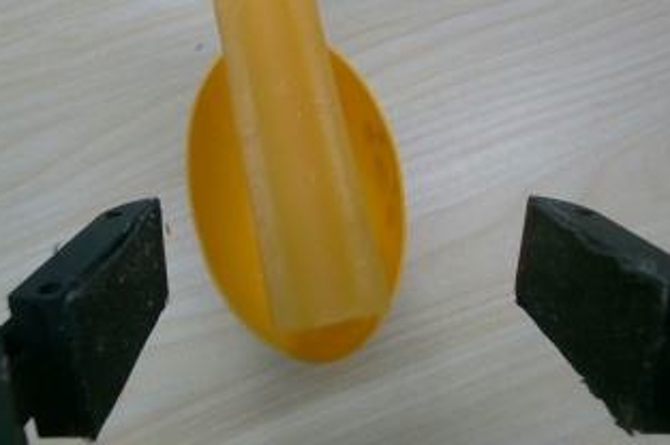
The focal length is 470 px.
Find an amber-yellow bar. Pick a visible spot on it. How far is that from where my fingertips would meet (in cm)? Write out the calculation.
Where the fingertips would meet: at (348, 215), depth ≈ 11.2 cm
Amber-yellow bar: at (324, 274), depth ≈ 12.8 cm
Forward = object depth - fingertip depth = 12.8 - 11.2 = 1.6 cm
Right of the fingertips ≈ -0.5 cm
Down from the fingertips ≈ 1.7 cm
Distance = sqrt(forward^2 + right^2 + down^2) = sqrt(1.6^2 + (-0.5)^2 + 1.7^2) = 2.4 cm
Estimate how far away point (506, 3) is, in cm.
25.9
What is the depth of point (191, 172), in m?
0.178
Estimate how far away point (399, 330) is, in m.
0.205
